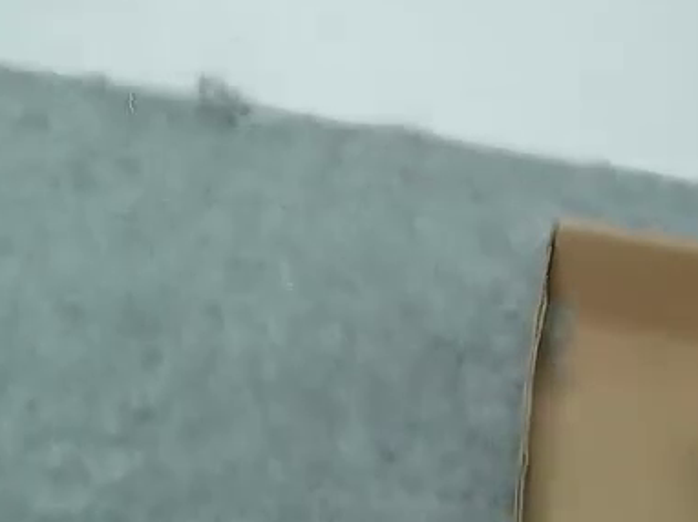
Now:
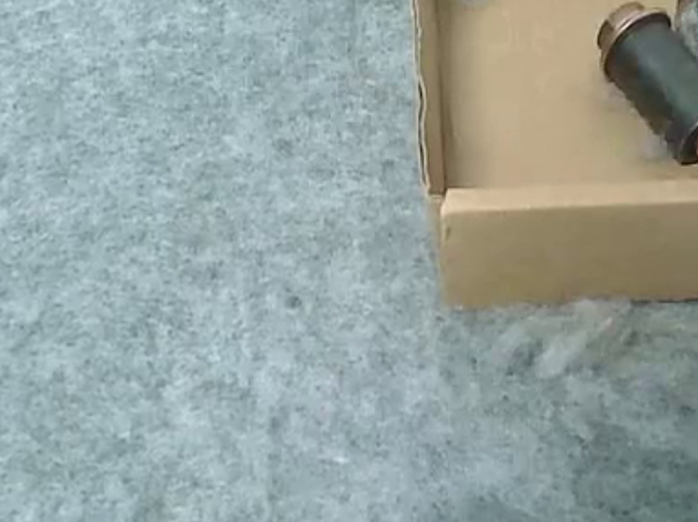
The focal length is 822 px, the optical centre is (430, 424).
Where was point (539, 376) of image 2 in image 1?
out of view
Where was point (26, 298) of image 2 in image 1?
out of view
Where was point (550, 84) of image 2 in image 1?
[611, 462]
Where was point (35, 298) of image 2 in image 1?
out of view
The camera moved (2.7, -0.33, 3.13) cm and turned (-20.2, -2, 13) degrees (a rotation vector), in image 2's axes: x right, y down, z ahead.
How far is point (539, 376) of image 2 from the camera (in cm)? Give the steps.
Match in image 1: out of view, so can't triangulate
Depth ~ 19.1 cm
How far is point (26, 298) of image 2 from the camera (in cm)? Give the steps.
Match in image 1: out of view, so can't triangulate
Depth ~ 21.1 cm
